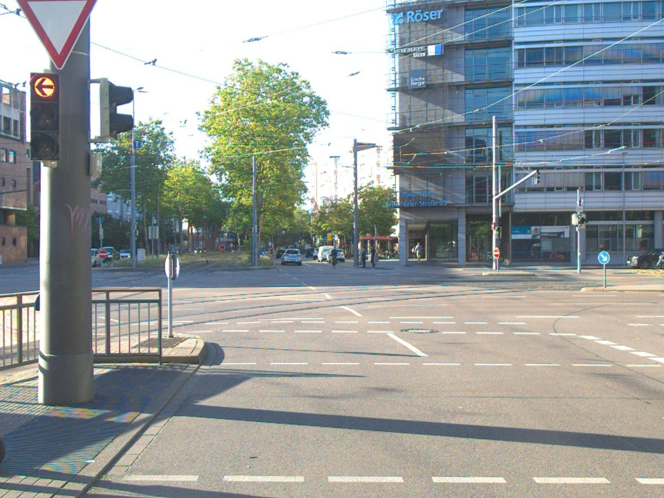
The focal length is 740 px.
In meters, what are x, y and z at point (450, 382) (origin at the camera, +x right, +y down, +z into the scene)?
(1.39, 1.49, 8.62)

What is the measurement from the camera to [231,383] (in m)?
8.55

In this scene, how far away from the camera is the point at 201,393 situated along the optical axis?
8.07 m

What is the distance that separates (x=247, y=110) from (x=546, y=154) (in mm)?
26266

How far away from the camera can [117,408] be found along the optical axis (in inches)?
282

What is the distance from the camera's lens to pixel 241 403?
7.61 m

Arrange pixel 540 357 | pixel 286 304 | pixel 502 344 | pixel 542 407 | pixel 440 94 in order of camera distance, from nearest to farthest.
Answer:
pixel 542 407, pixel 540 357, pixel 502 344, pixel 286 304, pixel 440 94

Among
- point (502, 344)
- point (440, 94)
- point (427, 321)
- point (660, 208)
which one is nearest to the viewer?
point (502, 344)

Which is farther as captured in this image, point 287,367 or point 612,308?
point 612,308

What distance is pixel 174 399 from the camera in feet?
25.5

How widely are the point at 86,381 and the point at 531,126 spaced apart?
5750 centimetres

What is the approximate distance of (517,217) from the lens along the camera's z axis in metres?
62.9

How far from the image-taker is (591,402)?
25.1ft

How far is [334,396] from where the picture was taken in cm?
784

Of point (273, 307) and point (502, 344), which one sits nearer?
point (502, 344)

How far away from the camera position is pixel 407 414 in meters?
7.02

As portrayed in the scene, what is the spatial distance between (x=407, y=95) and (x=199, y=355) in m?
57.0

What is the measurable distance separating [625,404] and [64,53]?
259 inches

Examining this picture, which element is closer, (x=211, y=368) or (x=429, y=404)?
(x=429, y=404)

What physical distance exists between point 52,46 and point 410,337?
314 inches

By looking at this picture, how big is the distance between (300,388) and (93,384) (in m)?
2.20

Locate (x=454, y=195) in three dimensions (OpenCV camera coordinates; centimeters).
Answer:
(1050, -435, 6313)

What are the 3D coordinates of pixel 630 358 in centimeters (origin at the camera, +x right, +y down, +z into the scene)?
(438, 153, 1086)
